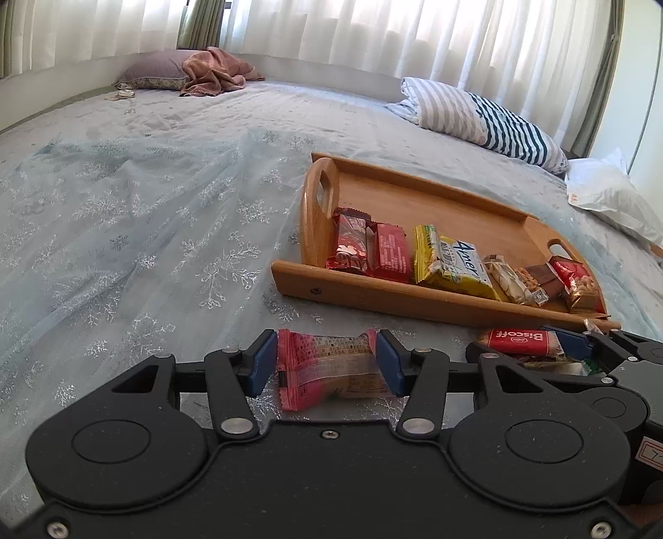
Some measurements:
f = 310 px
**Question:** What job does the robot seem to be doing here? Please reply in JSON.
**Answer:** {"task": "moving packaged snacks to or from a wooden tray"}

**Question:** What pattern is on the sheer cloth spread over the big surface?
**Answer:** Silvery snowflakes

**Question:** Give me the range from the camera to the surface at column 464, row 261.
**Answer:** 26.1 cm

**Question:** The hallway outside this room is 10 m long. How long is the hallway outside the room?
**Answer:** The hallway outside the room is 10 m long.

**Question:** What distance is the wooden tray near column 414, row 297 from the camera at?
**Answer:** 20.8 cm

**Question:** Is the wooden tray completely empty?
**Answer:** No, it holds several snacks.

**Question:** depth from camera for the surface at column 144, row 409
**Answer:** 5.8 cm

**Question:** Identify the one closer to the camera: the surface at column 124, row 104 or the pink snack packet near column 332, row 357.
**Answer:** the pink snack packet near column 332, row 357

